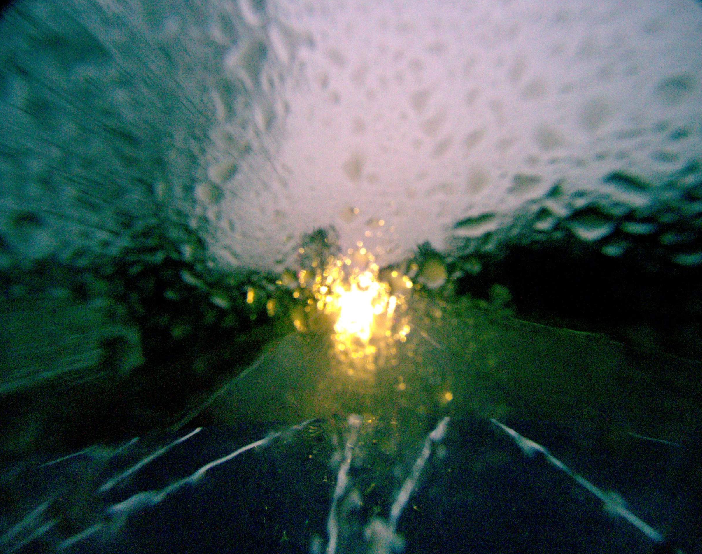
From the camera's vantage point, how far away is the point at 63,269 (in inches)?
240

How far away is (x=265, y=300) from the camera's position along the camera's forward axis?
538 inches

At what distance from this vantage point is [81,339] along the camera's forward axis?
18465 millimetres

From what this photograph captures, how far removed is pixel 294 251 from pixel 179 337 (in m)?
30.0

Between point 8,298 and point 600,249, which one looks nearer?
point 600,249

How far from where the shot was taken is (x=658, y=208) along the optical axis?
35.7 ft

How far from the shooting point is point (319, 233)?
37.6 m

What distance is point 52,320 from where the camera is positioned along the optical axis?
95.9 ft

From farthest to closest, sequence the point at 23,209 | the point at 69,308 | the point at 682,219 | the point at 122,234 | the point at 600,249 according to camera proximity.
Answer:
1. the point at 69,308
2. the point at 600,249
3. the point at 682,219
4. the point at 122,234
5. the point at 23,209

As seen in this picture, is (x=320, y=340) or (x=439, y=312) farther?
(x=439, y=312)

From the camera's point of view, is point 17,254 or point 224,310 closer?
point 17,254

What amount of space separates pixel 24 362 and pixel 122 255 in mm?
12504

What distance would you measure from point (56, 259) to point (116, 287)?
1205 mm

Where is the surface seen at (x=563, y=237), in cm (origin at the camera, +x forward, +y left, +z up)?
(1320, -1075, 197)

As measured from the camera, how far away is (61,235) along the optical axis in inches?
220

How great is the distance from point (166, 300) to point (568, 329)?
1168 centimetres

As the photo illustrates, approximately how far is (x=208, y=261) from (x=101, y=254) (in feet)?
8.41

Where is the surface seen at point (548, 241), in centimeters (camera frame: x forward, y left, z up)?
(1419, -1075, 189)

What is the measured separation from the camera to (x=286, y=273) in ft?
65.9

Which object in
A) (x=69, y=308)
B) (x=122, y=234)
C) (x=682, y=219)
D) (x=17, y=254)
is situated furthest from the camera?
(x=69, y=308)

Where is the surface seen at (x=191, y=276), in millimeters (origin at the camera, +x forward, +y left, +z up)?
(8765, 5152, 11)

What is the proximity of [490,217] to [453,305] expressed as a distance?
9.51m

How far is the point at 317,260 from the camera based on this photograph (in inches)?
1427
